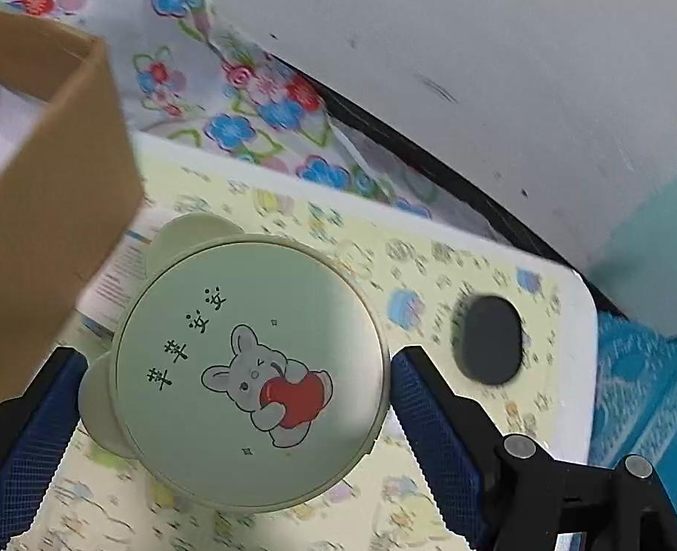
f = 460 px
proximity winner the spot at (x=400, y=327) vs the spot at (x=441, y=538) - the spot at (x=441, y=538)
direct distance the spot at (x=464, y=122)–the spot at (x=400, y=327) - 30.4 cm
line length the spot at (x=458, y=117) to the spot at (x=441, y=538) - 45.0 cm
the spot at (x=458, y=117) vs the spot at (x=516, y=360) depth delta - 18.8 cm
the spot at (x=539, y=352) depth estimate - 34.7 cm
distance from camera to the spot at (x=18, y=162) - 16.5 cm
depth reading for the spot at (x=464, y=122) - 52.1 cm
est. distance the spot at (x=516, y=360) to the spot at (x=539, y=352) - 3.2 cm
